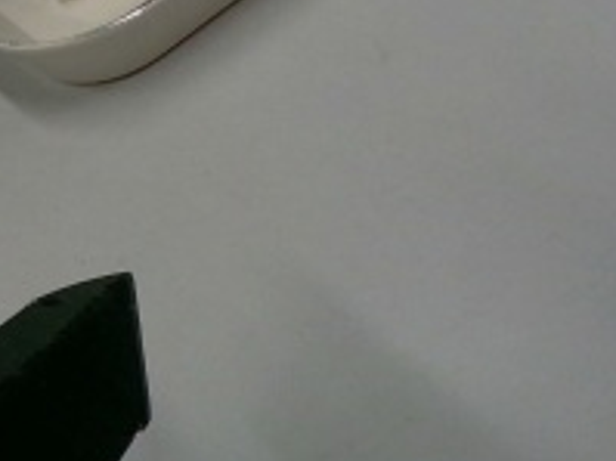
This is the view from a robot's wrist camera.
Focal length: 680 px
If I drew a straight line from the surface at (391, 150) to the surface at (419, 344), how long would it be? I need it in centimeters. approx. 4.7 centimetres
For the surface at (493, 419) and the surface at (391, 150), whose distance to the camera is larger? the surface at (391, 150)
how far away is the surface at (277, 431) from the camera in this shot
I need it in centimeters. approx. 11.6 centimetres
